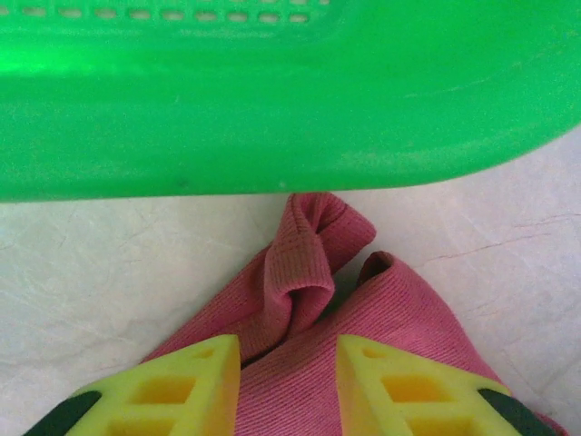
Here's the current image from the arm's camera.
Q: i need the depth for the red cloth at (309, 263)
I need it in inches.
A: About 4.8 inches.
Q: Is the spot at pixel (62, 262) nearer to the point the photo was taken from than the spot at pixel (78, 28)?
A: No.
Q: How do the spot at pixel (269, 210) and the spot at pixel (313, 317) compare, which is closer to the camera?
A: The spot at pixel (313, 317).
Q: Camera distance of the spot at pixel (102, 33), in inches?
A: About 5.0 inches.
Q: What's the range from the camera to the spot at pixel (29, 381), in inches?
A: About 6.2 inches.
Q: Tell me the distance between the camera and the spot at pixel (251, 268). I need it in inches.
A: About 6.1 inches.
